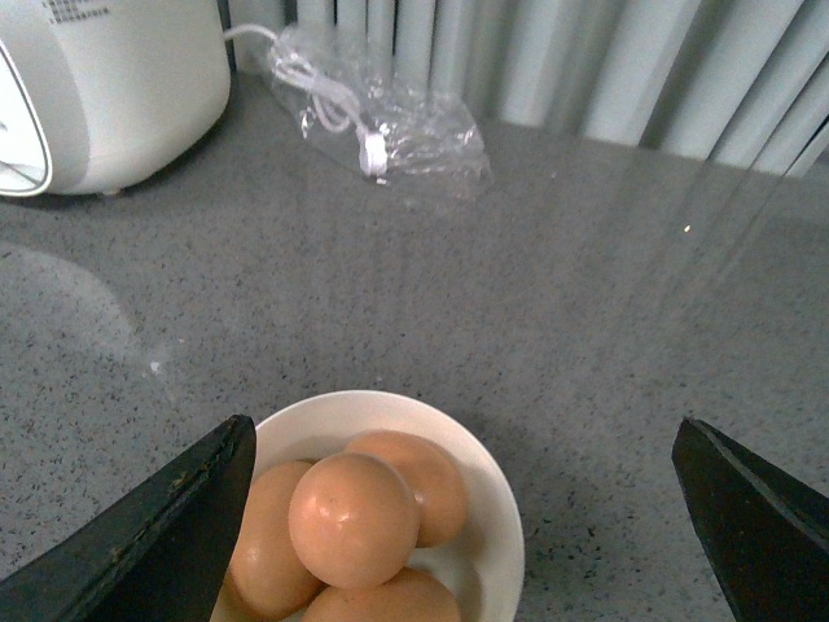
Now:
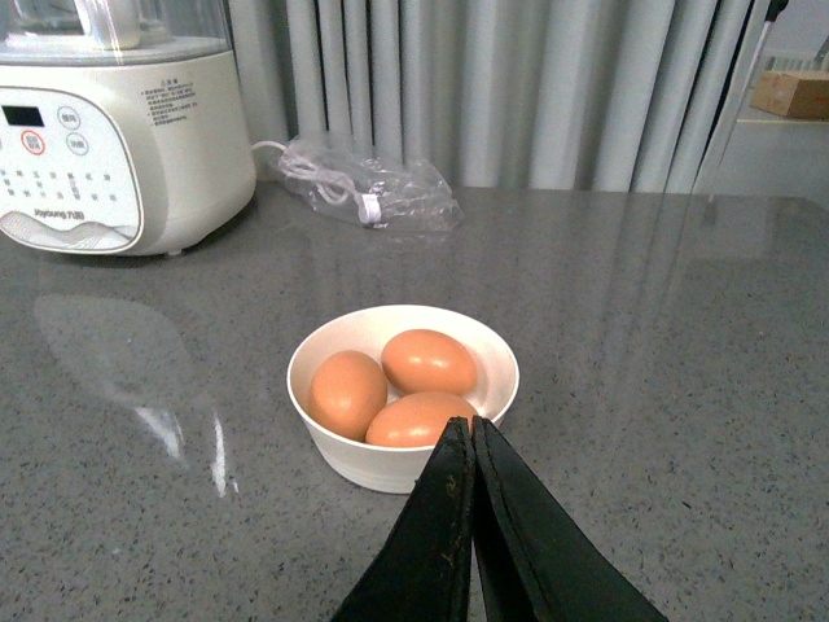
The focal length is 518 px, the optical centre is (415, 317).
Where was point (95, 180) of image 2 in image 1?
out of view
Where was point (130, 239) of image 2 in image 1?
[36, 182]
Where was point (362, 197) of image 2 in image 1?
[365, 138]
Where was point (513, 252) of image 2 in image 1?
[548, 249]
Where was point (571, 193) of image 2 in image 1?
[636, 153]
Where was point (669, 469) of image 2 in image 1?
out of view
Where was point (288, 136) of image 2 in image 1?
[283, 18]
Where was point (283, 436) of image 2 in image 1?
hidden
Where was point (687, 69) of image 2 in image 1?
out of view
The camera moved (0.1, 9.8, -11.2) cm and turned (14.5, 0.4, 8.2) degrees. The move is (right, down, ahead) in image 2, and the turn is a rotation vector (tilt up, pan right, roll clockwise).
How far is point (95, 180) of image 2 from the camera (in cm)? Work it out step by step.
In image 1: out of view, so can't triangulate
Depth by eye ≈ 40.9 cm
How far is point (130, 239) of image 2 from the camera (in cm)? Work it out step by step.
In image 1: (36, 182)
Lens distortion: small
Without the rotation = (36, 182) rotated by (-14.5, -0.4, -8.2) degrees = (32, 370)
Shift in y = 370 − 239 = 131 px
Pixels from centre = 370 − 317 = 53 px
Depth = (focal length × move down − pixels from centre × move ahead) ÷ shift = (518 × 9.8 − 53 × (-11.2)) ÷ 131 = (5076.4 − (-593.6)) ÷ 131 = 5670 ÷ 131 = 43.3 cm
